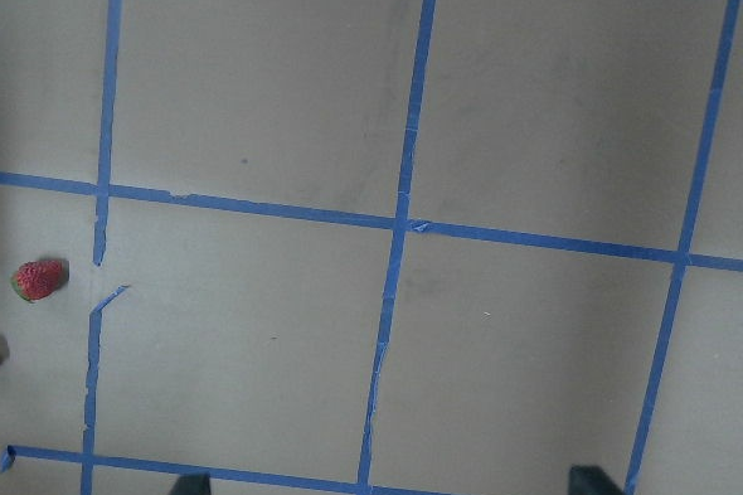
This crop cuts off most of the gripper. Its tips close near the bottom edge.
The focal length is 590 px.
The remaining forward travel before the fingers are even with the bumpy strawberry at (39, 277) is 0.306 m.
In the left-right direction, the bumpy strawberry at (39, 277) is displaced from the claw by 0.256 m left.
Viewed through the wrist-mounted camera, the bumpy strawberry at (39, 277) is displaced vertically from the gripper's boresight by 0.022 m up.
